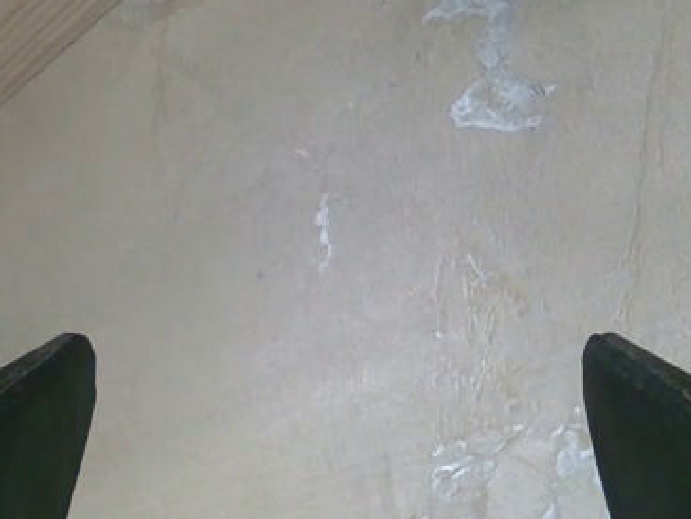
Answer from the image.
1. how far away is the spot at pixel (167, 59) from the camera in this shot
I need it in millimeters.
about 357mm
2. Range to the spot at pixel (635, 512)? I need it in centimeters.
about 12.4cm
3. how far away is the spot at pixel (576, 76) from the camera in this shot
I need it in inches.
about 10.8in
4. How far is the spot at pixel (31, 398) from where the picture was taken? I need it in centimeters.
about 11.9cm
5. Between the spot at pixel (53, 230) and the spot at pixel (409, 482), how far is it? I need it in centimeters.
about 21.0cm
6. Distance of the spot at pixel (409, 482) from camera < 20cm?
no
